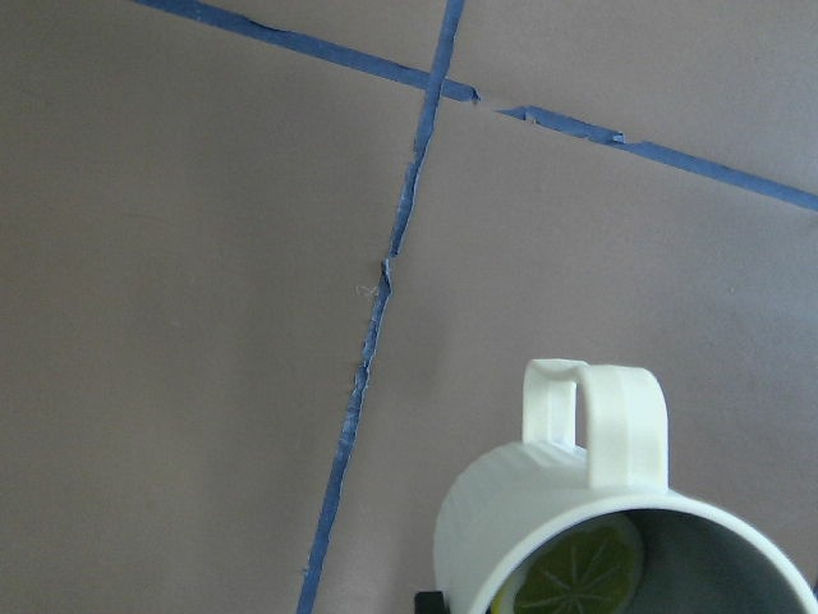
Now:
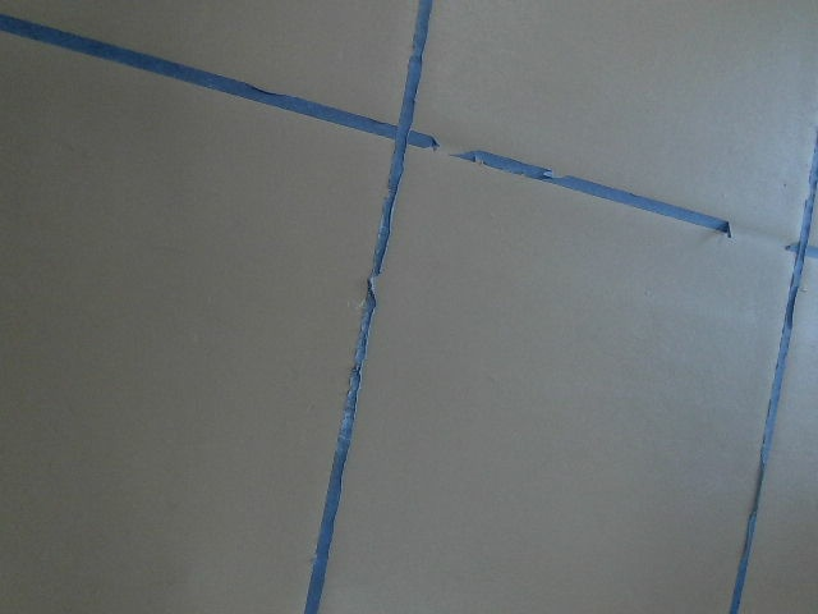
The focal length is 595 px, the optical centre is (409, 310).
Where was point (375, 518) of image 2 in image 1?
[377, 531]
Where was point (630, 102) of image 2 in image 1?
[735, 48]
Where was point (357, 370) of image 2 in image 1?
[364, 366]
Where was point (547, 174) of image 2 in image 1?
[617, 139]
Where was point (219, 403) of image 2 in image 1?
[203, 396]
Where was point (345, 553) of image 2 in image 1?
[342, 566]
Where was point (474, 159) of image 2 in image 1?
[525, 117]
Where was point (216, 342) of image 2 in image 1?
[201, 327]
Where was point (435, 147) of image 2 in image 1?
[475, 101]
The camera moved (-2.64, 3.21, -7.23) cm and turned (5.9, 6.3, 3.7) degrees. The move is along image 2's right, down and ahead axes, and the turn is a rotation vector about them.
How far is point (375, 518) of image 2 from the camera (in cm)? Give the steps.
In image 1: (377, 531)
Lens distortion: small
Without the rotation = (377, 531) rotated by (-5.9, -6.3, -3.7) degrees = (325, 611)
Shift in y = 611 - 518 = 93 px
Pixels from centre = 611 - 310 = 301 px
Depth = (focal length × move down - pixels from centre × move ahead) / shift = (595 × 3.21 - 301 × (-7.23)) / 93 = (1909.95 - (-2176.23)) / 93 = 4086.18 / 93 = 43.9 cm
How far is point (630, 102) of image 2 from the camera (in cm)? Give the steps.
In image 1: (735, 48)
Lens distortion: small
Without the rotation = (735, 48) rotated by (-5.9, -6.3, -3.7) degrees = (630, 112)
Shift in y = 112 - 102 = 10 px
Pixels from centre = 112 - 310 = -198 px
Depth = (focal length × move down - pixels from centre × move ahead) / shift = (595 × 3.21 - (-198) × (-7.23)) / 10 = (1909.95 - 1431.54) / 10 = 478.41 / 10 = 47.8 cm
